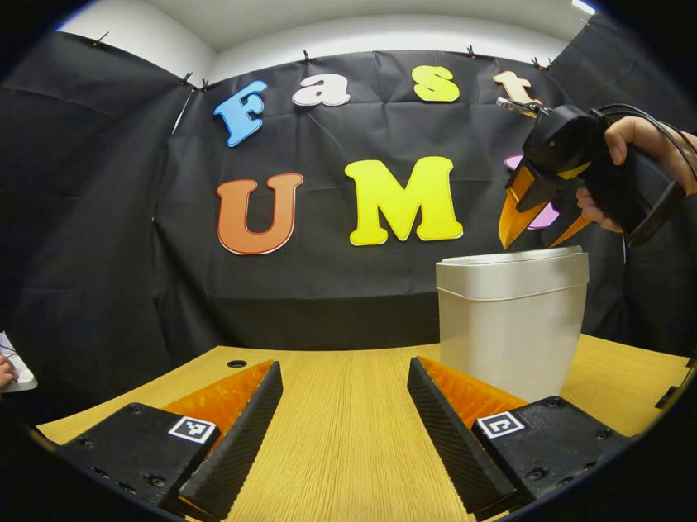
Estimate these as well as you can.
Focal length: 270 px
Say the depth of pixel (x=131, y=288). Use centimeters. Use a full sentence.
Seen from the camera, pixel (x=131, y=288) lies at a depth of 59.2cm.
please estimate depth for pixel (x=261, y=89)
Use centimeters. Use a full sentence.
The range from the camera to pixel (x=261, y=89) is 77.1cm.
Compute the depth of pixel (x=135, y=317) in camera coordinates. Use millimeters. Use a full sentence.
Measured from the camera, pixel (x=135, y=317) is 584mm away.
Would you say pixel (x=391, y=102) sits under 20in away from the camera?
no
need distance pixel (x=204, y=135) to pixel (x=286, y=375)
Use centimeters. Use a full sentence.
As the crow flies, pixel (x=204, y=135) to pixel (x=286, y=375) is 92.4cm.
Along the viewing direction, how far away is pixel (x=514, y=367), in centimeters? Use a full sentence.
Pixel (x=514, y=367) is at a depth of 24.4cm.
